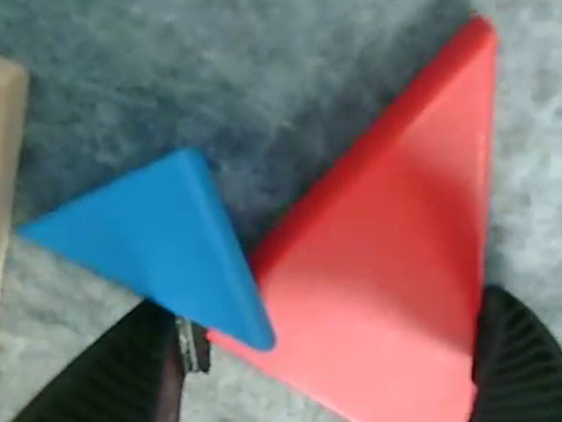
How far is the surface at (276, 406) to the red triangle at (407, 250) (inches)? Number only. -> 2.0
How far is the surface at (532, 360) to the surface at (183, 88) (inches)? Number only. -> 2.7
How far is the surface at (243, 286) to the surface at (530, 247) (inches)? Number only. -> 2.0
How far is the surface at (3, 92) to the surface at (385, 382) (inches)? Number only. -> 3.1
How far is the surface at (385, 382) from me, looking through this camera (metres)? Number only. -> 0.114
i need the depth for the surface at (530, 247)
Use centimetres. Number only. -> 11.1
